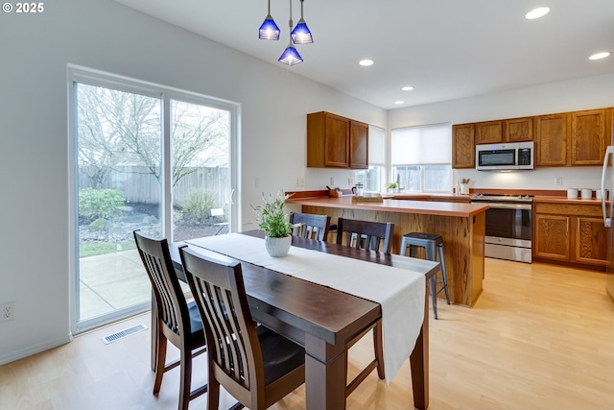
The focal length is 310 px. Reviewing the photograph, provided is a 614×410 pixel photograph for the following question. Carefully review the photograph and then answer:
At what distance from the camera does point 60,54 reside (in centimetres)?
219

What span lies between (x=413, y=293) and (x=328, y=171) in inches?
140

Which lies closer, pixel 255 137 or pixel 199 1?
pixel 199 1

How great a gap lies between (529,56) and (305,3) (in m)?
2.74

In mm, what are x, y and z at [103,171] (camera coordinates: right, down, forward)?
(-1668, -275, 2516)

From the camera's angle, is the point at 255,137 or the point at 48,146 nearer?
the point at 48,146

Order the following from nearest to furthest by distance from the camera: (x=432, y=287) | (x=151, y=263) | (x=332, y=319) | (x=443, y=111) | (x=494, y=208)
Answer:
(x=332, y=319) < (x=151, y=263) < (x=432, y=287) < (x=494, y=208) < (x=443, y=111)

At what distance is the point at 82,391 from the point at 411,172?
5675mm

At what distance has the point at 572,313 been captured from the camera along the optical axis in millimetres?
2729

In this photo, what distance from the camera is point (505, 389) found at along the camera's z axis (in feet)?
5.82

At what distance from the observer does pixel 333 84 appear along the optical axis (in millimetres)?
4535

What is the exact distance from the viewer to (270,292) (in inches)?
50.0

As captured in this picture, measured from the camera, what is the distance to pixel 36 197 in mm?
2121

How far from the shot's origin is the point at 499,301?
118 inches

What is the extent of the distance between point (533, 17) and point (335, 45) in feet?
5.77

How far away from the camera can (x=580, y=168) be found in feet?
14.3

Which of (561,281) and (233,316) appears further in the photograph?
(561,281)

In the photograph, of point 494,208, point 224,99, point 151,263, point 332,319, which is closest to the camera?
point 332,319

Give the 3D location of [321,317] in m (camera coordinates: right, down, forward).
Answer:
(0.05, 0.38, 1.05)

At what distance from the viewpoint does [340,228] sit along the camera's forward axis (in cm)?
222

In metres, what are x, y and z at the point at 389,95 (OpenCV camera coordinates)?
(1.37, -1.82, 5.13)

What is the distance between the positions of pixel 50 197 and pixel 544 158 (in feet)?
18.7

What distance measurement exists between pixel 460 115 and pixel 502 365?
4461 millimetres
